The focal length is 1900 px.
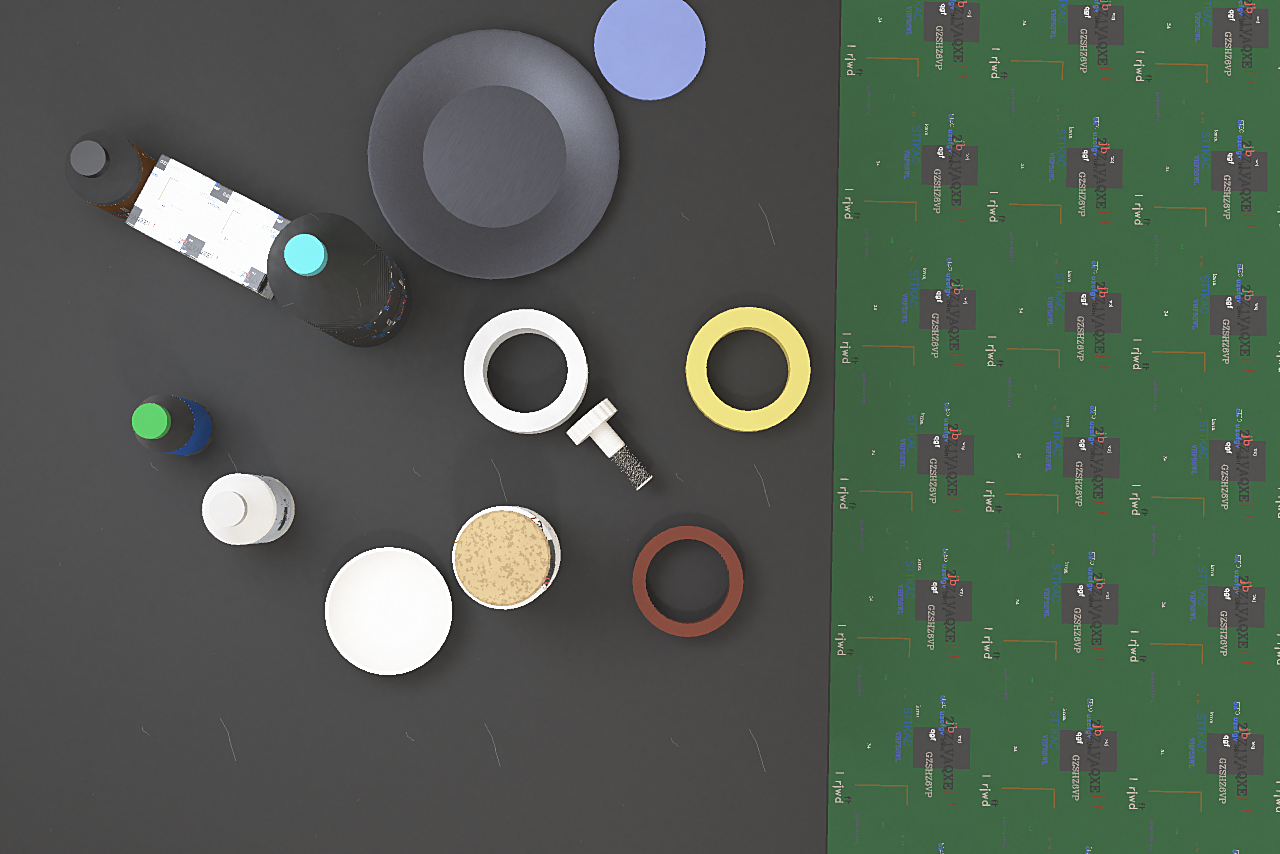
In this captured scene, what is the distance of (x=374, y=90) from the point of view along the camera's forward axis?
68.90 inches

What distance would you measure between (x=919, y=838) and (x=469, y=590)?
1.256m

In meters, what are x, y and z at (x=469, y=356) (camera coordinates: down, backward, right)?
(-0.063, -1.691, -0.152)

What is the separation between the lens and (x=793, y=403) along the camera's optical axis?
5.620 ft

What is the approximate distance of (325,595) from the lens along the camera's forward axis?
1730mm

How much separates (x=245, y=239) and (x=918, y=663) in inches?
52.39

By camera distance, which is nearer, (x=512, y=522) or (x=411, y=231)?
(x=512, y=522)

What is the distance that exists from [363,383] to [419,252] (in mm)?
130

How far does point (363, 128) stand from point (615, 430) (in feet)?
1.188

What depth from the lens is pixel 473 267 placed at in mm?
1727

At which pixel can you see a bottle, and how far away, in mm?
[248, 509], 1607 mm

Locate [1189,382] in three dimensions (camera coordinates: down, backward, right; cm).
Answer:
(-6.3, -268.0, 77.5)

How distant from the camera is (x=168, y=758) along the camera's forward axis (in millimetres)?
1723

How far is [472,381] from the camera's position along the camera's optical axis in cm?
169.0

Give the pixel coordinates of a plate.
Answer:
(493, 154)

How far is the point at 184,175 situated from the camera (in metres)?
1.674

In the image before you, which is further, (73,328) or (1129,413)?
(1129,413)

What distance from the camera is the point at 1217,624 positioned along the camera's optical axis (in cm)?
266.4

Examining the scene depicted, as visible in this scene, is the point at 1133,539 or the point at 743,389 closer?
the point at 743,389
